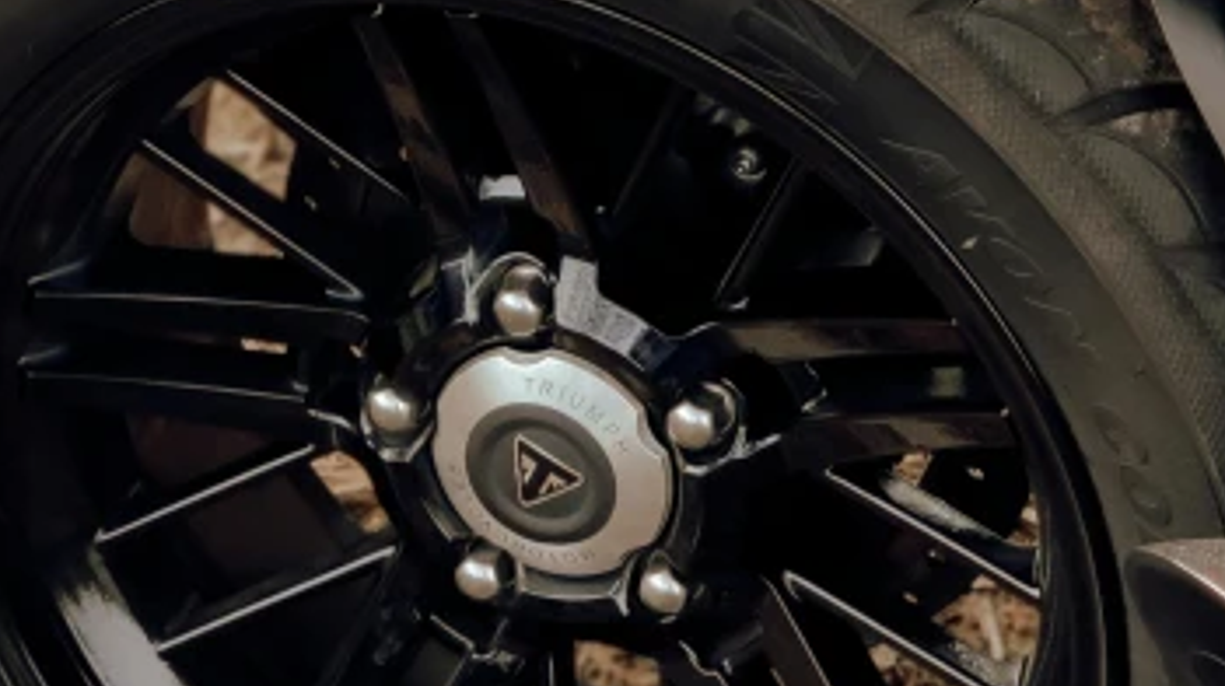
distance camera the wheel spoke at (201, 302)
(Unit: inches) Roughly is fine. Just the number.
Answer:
58
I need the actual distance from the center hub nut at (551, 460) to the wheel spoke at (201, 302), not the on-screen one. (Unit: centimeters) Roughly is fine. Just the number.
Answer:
13
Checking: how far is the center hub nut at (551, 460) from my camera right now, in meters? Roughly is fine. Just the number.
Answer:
1.43
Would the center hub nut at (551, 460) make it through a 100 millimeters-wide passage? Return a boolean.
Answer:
True
